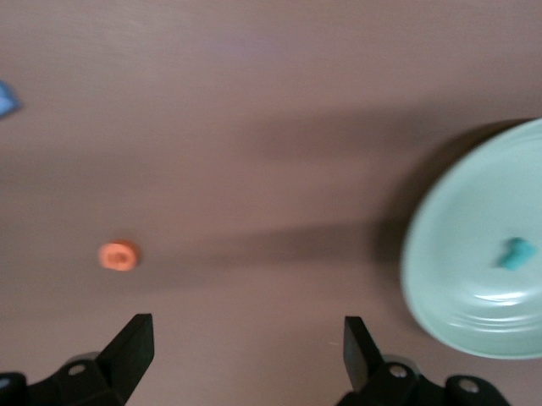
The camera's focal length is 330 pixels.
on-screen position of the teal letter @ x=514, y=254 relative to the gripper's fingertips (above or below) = above
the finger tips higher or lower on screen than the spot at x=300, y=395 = higher
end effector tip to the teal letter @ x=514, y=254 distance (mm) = 219
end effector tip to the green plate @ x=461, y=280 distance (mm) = 192
